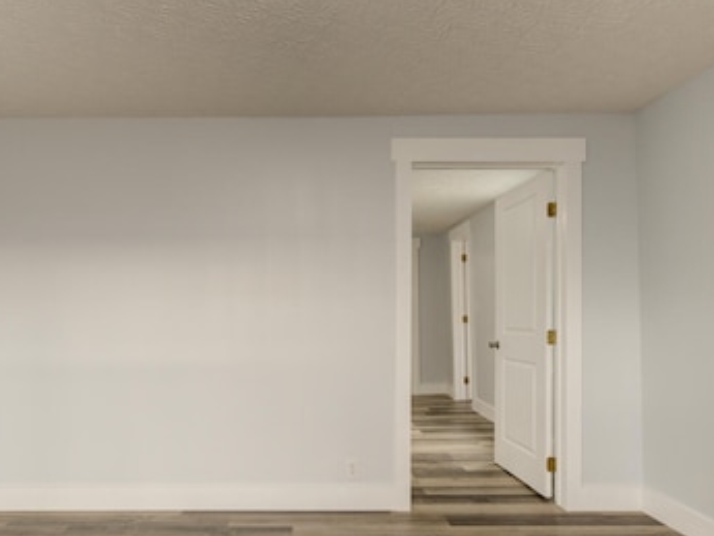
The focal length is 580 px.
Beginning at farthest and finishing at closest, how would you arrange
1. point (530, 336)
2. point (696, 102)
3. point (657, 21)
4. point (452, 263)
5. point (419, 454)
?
point (452, 263) > point (419, 454) > point (530, 336) > point (696, 102) > point (657, 21)

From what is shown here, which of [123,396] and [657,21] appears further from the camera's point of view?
[123,396]

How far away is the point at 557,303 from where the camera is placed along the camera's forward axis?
144 inches

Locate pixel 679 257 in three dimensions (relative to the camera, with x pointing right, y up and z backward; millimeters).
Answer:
(1682, 39, -3270)

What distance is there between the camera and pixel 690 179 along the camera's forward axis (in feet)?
10.5

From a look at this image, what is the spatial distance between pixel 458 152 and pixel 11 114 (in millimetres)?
2619

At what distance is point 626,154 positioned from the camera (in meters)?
3.68

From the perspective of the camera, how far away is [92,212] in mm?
3394

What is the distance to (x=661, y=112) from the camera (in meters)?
3.46

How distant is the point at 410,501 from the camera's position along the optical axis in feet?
11.6

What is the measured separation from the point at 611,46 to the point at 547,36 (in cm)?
34

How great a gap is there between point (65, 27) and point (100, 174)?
3.94 feet

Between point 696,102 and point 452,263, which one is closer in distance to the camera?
point 696,102

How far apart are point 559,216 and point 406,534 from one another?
205cm

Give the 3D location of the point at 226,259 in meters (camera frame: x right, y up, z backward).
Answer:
(-0.79, 0.04, -3.44)

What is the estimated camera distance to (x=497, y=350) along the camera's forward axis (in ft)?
15.2

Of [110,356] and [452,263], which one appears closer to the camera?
[110,356]

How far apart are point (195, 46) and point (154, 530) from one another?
8.03ft

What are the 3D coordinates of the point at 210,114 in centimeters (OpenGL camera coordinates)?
(-87, 88, -343)

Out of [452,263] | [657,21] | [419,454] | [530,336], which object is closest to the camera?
[657,21]

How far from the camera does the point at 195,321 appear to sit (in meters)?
3.41

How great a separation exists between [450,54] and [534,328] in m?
1.92

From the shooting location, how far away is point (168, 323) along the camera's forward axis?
11.1 feet
